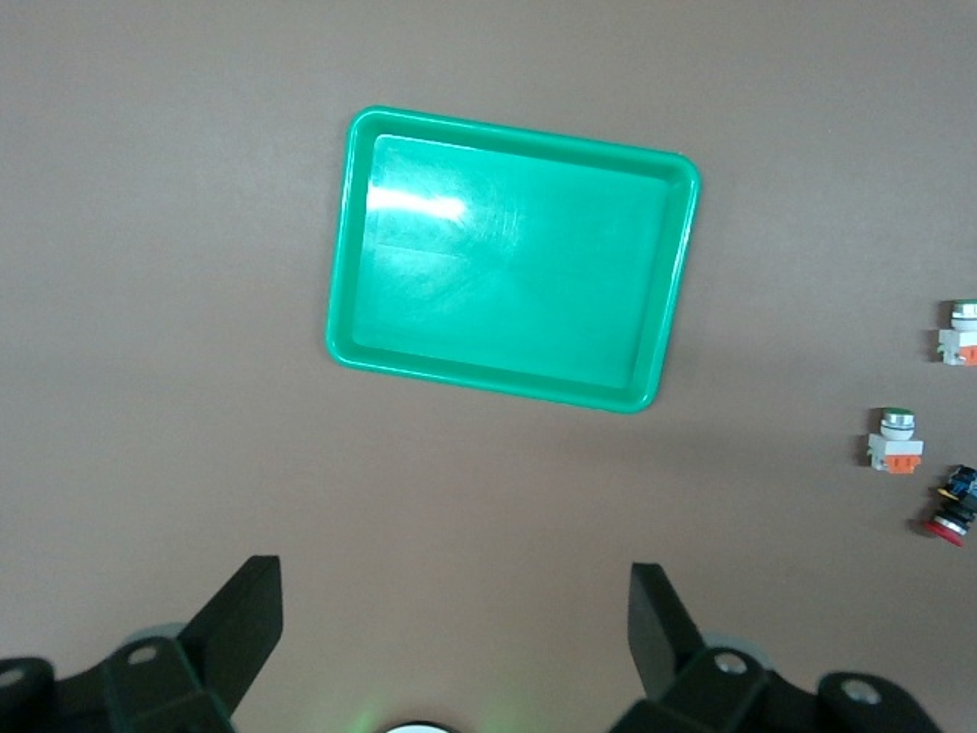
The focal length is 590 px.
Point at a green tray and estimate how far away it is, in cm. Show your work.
Location: (510, 258)
Edges: (338, 233), (678, 287)
Size in the image = √((678 − 338)² + (287 − 233)²) = 344 px
True size ≈ 33.5 cm
Distance = focal length × true size / size in the image = 590 × 33.5 / 344 = 57.5 cm
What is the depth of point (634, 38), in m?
0.555
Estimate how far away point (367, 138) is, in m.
0.570
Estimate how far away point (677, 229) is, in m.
0.570
